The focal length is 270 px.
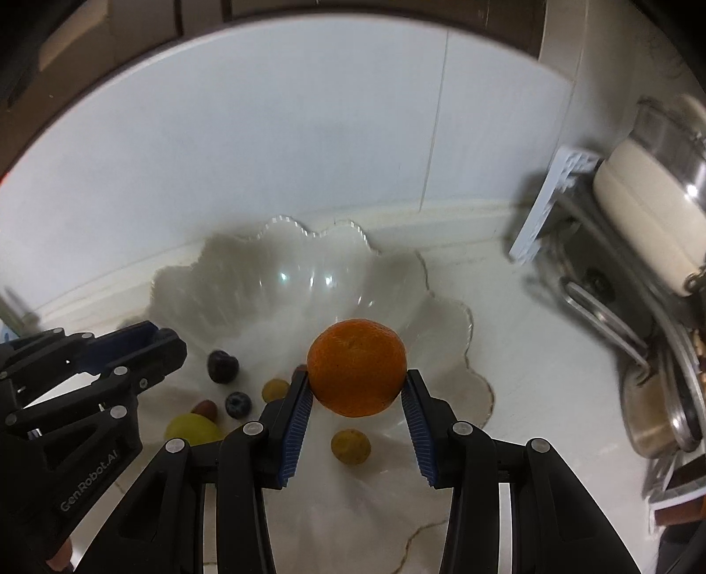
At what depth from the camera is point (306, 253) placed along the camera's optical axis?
0.24 meters

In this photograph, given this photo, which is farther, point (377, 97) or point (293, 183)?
point (293, 183)

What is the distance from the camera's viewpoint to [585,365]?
0.23 metres

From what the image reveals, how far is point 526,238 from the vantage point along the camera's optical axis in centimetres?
25.9

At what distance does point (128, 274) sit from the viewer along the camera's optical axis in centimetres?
22.3

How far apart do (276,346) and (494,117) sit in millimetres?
308

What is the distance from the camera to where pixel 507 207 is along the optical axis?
30.2 centimetres

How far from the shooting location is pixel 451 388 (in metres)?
0.17

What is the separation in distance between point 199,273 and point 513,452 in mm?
256

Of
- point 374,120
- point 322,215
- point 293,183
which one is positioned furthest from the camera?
point 322,215

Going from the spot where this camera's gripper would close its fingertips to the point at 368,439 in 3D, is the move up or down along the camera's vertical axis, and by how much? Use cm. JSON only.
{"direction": "down", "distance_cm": 5.9}

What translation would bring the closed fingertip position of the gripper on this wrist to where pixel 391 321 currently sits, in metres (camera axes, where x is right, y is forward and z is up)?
(0.027, 0.091, 0.021)

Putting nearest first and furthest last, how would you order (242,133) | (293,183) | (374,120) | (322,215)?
(242,133) → (374,120) → (293,183) → (322,215)

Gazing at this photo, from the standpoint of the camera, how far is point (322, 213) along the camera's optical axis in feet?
0.84

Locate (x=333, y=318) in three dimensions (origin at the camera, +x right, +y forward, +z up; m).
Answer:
(-0.021, 0.243, -0.013)

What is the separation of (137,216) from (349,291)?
21.9 cm

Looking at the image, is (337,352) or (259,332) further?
(259,332)

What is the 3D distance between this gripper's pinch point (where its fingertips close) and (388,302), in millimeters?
103

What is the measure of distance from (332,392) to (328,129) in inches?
7.67

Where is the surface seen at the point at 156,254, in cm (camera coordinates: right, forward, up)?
(-21.1, 22.6, 5.1)

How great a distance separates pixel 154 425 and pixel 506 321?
0.35 meters

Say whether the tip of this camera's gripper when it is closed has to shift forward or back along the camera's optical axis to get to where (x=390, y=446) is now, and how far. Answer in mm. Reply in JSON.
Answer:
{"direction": "forward", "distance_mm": 48}

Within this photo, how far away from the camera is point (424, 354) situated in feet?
0.64

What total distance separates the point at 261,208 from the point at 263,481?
0.747ft

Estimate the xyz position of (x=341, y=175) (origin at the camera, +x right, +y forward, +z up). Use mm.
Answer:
(-14, 228, 116)

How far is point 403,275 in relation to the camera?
0.704 ft

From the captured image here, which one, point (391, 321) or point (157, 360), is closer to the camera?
point (157, 360)
